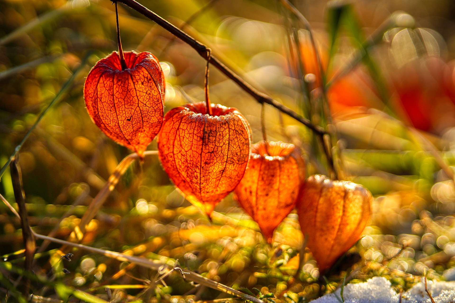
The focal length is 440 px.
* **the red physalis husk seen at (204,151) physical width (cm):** 4
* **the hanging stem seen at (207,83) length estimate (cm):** 3
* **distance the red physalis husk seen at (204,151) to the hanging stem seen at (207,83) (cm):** 3
